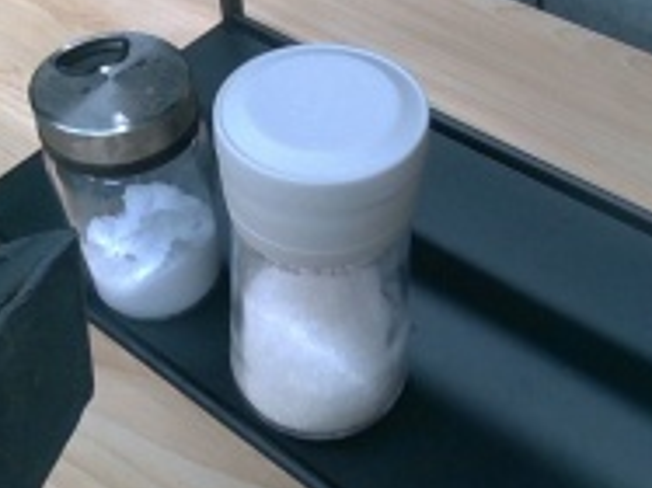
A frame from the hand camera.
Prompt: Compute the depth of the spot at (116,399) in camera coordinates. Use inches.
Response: 11.5

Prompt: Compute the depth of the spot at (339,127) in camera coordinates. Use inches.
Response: 7.1

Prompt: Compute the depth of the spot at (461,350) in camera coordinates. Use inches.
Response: 11.7

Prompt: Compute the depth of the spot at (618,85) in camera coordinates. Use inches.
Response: 16.5

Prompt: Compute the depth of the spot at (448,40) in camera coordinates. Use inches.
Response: 17.4

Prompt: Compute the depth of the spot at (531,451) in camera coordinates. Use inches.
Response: 10.7

